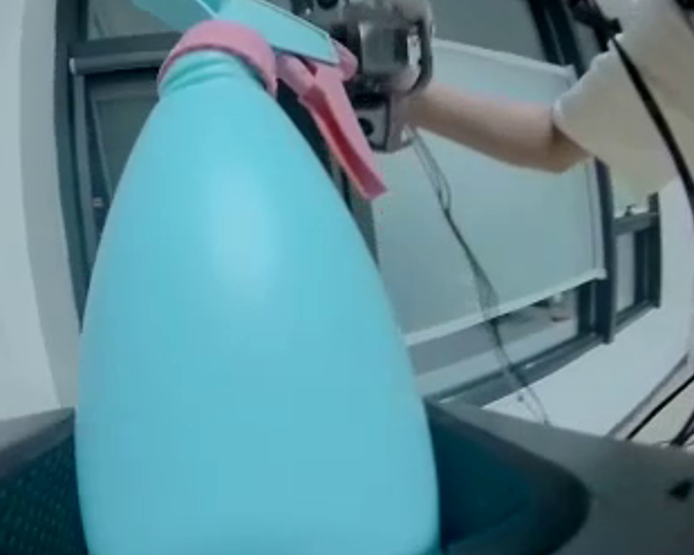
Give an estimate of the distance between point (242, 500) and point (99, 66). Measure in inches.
Approx. 47.3 in.
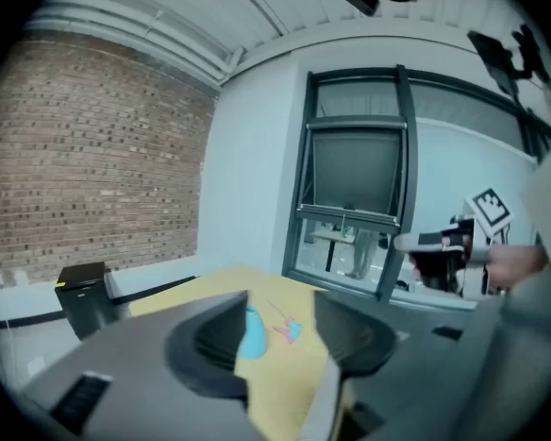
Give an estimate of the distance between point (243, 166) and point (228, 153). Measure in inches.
Approx. 12.2 in.
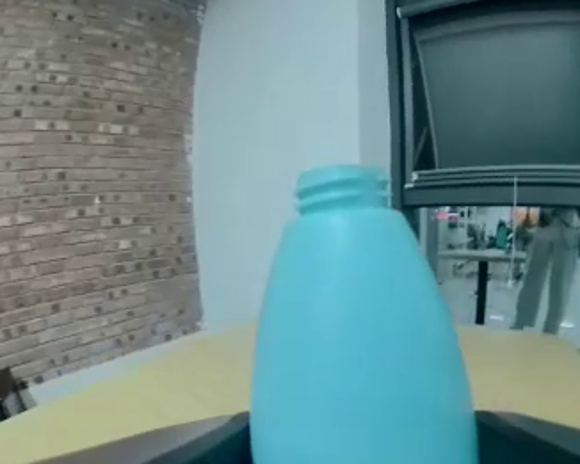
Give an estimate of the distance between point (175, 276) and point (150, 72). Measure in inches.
Approx. 47.4 in.
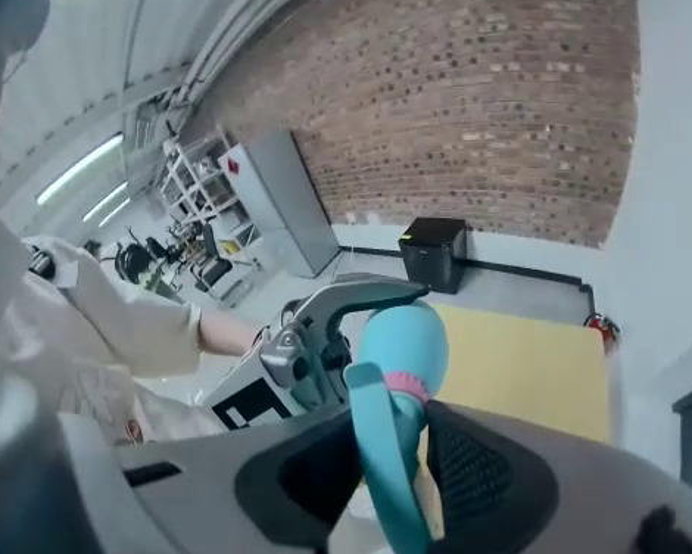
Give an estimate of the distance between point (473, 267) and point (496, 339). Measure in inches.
Approx. 59.6 in.
